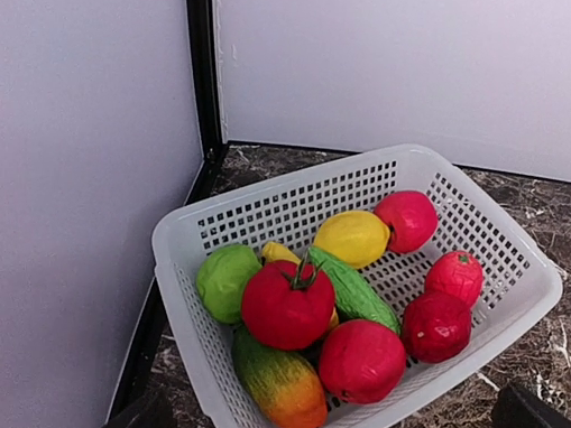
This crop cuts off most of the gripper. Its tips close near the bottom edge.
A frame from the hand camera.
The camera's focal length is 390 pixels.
how much further does the gripper need to advance to be level with the basket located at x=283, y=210
Measure in inches.
Answer:
13.0
Looking at the image, is the basket situated on the gripper's left or right?
Answer:
left
